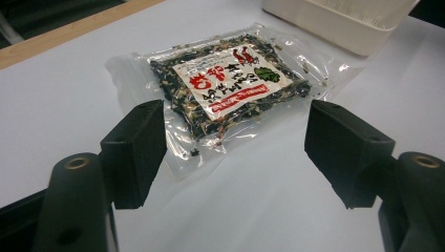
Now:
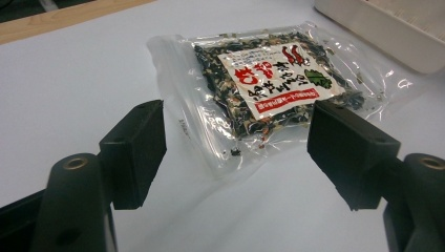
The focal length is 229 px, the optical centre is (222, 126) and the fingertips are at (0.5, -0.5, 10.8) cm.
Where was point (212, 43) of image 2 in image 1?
[167, 56]
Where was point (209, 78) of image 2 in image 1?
[165, 89]
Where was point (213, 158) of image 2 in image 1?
[174, 161]
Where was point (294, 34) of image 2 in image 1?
[244, 36]
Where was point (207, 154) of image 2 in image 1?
[169, 159]
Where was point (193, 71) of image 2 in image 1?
[150, 85]
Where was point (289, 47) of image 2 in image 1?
[239, 49]
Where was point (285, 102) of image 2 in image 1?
[237, 100]
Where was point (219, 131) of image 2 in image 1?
[179, 136]
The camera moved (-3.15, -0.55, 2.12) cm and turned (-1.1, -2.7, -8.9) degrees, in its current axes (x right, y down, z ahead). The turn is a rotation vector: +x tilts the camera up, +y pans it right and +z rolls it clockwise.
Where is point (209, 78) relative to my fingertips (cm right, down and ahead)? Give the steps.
Same point in image 1: (165, 89)
Lens distortion: small
With the camera's turn undone = (165, 89) rotated by (1.1, 2.7, 8.9) degrees = (183, 77)
Disparity in x = 183 - 209 = -26 px
Pixels from centre = 183 - 222 = -39 px
Depth = (focal length · move right - pixels from centre · move ahead) / disparity = (229 · (-3.15) - (-39) · 2.12) / (-26) = (-721.35 - (-82.68)) / (-26) = -638.67 / (-26) = 24.6 cm
Right of the camera = (x - centre x) · depth / focal length = (209 - 222) · 24.6 / 229 = -1.4 cm
Down from the camera = (y - centre y) · depth / focal length = (78 - 126) · 24.6 / 229 = -5.2 cm
Offset = (right, down, depth) - fingertips = (-1.4, -5.2, 24.6) - (0.5, -0.5, 10.8) = (-1.9, -4.7, 13.8) cm
If I closed now, would that point be between the fingertips? no
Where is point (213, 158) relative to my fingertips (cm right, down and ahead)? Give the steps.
Same point in image 1: (174, 161)
Lens distortion: small
With the camera's turn undone = (174, 161) rotated by (1.1, 2.7, 8.9) degrees = (181, 149)
Disparity in x = 181 - 213 = -32 px
Pixels from centre = 181 - 222 = -41 px
Depth = (focal length · move right - pixels from centre · move ahead) / disparity = (229 · (-3.15) - (-41) · 2.12) / (-32) = (-721.35 - (-86.92)) / (-32) = -634.43 / (-32) = 19.8 cm
Right of the camera = (x - centre x) · depth / focal length = (213 - 222) · 19.8 / 229 = -0.8 cm
Down from the camera = (y - centre y) · depth / focal length = (158 - 126) · 19.8 / 229 = 2.8 cm
Offset = (right, down, depth) - fingertips = (-0.8, 2.8, 19.8) - (0.5, -0.5, 10.8) = (-1.3, 3.3, 9.0) cm
If I closed now, would that point be between the fingertips? no
